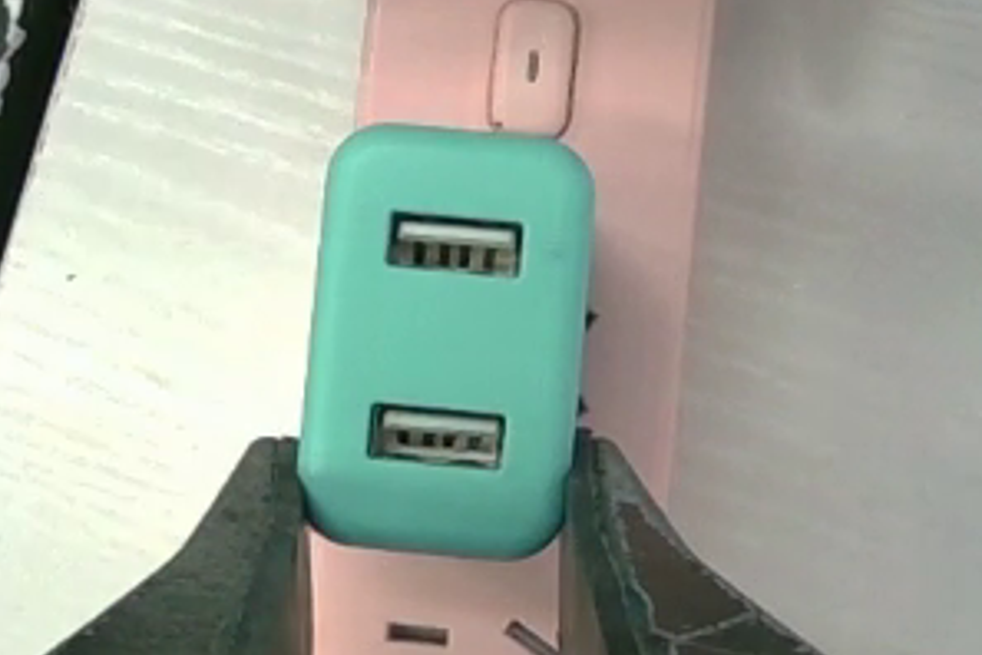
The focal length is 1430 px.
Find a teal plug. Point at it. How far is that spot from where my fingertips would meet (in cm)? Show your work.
Where the fingertips would meet: pixel (440, 464), depth ≈ 15.0 cm
Teal plug: pixel (448, 329), depth ≈ 13.2 cm
Forward = object depth - fingertip depth = 13.2 - 15.0 = -1.8 cm
Right of the fingertips ≈ 0.1 cm
Down from the fingertips ≈ -1.4 cm
Total distance = sqrt(forward^2 + right^2 + down^2) = sqrt((-1.8)^2 + 0.1^2 + (-1.4)^2) = 2.3 cm
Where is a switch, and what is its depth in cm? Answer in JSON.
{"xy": [537, 41], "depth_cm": 17.5}
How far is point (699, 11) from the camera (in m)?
0.176
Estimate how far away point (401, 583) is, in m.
0.177
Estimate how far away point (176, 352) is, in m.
0.239
